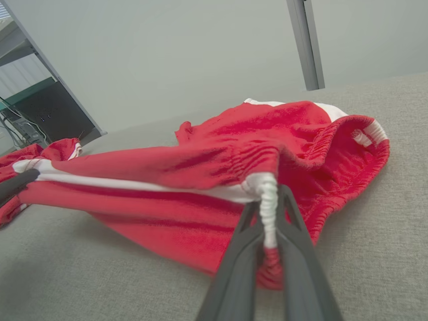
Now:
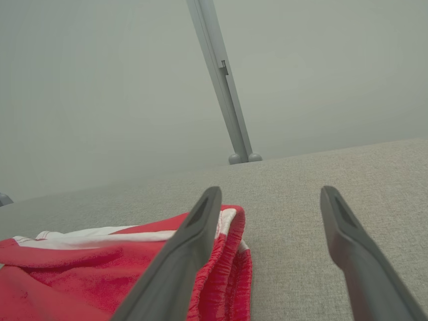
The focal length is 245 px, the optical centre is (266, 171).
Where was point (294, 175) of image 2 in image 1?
[385, 90]
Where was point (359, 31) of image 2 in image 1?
out of view
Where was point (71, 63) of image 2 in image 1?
[156, 2]
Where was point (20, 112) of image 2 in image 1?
[115, 54]
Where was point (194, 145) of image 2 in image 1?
[266, 81]
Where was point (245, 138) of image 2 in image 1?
[318, 72]
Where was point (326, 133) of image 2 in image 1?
[410, 64]
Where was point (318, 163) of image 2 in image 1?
[411, 79]
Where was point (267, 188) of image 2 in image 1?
[357, 101]
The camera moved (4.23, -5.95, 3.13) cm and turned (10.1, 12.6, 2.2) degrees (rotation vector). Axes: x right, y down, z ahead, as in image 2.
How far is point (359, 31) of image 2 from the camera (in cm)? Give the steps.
Same point in image 1: out of view, so can't triangulate
Estimated depth ≈ 54.3 cm
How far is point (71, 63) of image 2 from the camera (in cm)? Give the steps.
Same point in image 1: (156, 2)
Lens distortion: too large to triangulate
Estimated depth ≈ 65.1 cm
